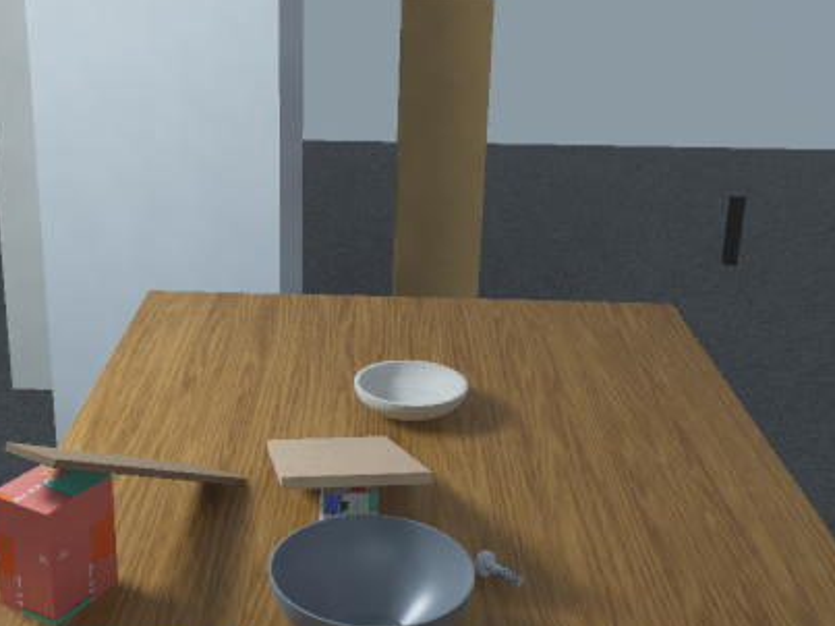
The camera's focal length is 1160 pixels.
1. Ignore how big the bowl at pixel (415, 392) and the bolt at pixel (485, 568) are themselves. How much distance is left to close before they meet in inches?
Roughly 9 in.
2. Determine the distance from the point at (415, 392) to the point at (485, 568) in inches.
Roughly 13 in.
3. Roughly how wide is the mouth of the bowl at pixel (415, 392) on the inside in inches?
Roughly 4 in.
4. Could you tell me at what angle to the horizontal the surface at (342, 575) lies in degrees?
Roughly 47°.
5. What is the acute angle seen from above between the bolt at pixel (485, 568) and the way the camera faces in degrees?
Roughly 49°.
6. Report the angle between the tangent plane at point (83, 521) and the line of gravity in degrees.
Roughly 0°.
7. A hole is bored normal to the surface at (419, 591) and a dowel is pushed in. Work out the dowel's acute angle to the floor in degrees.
Roughly 45°.
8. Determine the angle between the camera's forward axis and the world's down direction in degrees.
Roughly 70°.
